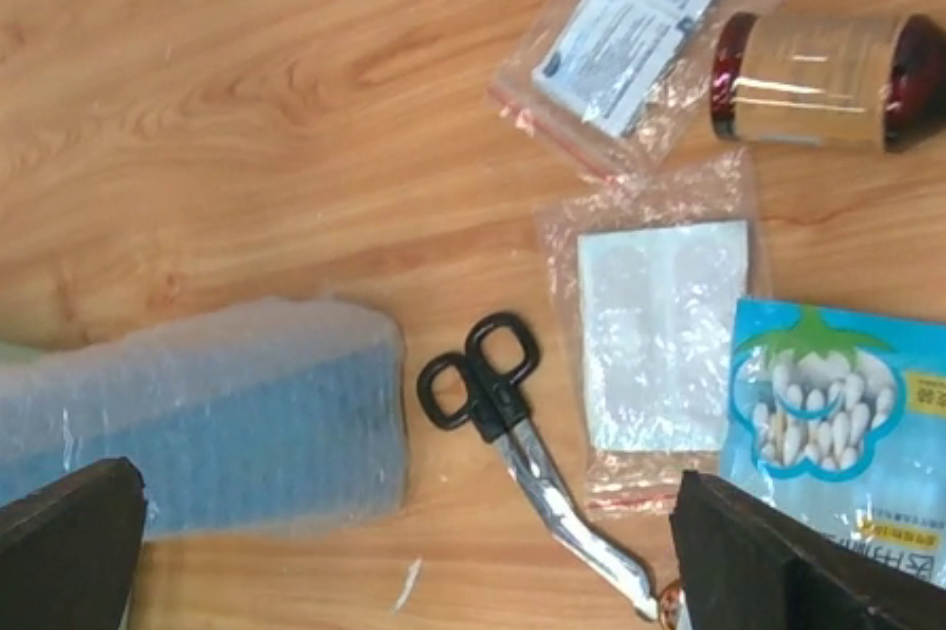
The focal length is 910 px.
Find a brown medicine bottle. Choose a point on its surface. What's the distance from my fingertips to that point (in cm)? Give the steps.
Where the fingertips would meet: pixel (403, 485), depth ≈ 14.9 cm
Brown medicine bottle: pixel (849, 83), depth ≈ 29.1 cm
Ahead = object depth - fingertip depth = 29.1 - 14.9 = 14.2 cm
Right of the fingertips ≈ 13.8 cm
Down from the fingertips ≈ -11.2 cm
Total distance = sqrt(ahead^2 + right^2 + down^2) = sqrt(14.2^2 + 13.8^2 + (-11.2)^2) = 22.7 cm
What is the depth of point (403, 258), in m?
0.430
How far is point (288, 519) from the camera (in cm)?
37.2
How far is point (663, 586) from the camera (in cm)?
36.3
